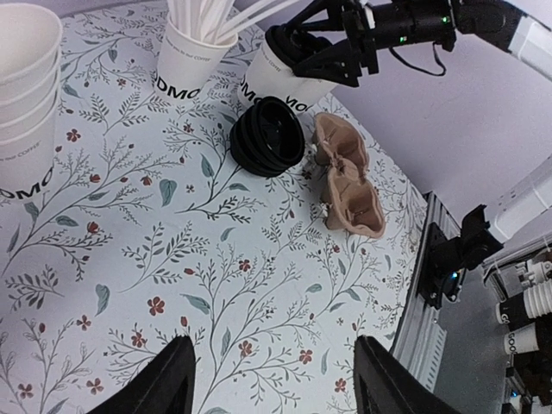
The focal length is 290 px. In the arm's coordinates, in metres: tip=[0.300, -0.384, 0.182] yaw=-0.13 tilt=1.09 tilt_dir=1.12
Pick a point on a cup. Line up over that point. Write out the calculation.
Cup: pixel (186, 62)
Spot straight below the gripper: (168, 353)
Error right in the picture ≈ -0.053 m (measured in the arm's xy plane; from this camera angle, the point appears right of the landing spot)
Error up in the picture ≈ 0.282 m
Picture right, in the arm's axes = (cos(yaw), sin(yaw)) = (cos(-0.13), sin(-0.13)) = (0.992, -0.130)
Picture up, in the arm's axes = (-sin(yaw), cos(yaw)) = (0.130, 0.992)
Move = error right × picture right + error up × picture up = -0.053 × (0.992, -0.130) + 0.282 × (0.130, 0.992) = (-0.016, 0.287) m
Goal = tip + move = (0.300, -0.384) + (-0.016, 0.287) = (0.284, -0.097) m
Distance to move = √((-0.016)² + 0.287²) = 0.287 m
Lined up to begin with (within 0.02 m)? 0.287 ≥ 0.02, so no
